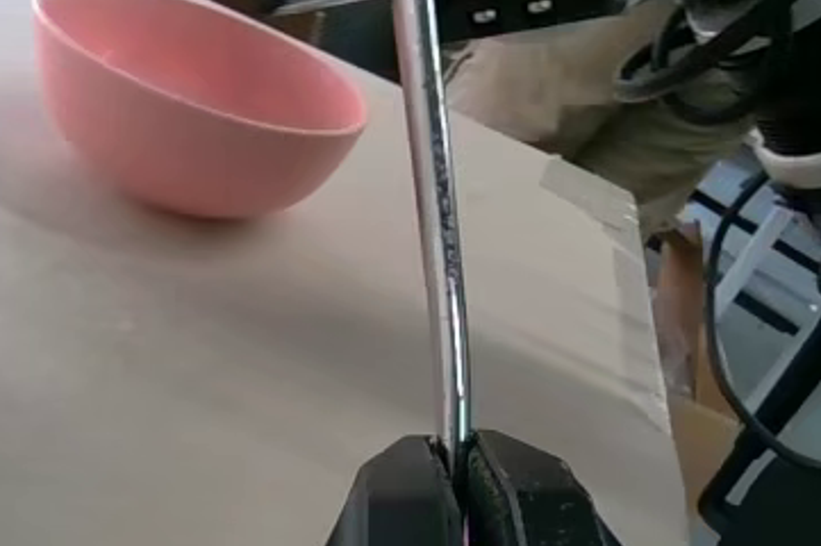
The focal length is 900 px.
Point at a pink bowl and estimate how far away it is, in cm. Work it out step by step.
Position in the image: (192, 105)
Endpoints: (39, 51), (337, 163)
Span in the image = sqrt((337 - 39)^2 + (163 - 51)^2) = 318 px
Physical span: about 11.0 cm
Distance from the camera = focal length * physical span / span in the image = 900 * 11.0 / 318 = 31.1 cm
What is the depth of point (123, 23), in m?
0.385
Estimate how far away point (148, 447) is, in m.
0.235
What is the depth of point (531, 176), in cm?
57.6
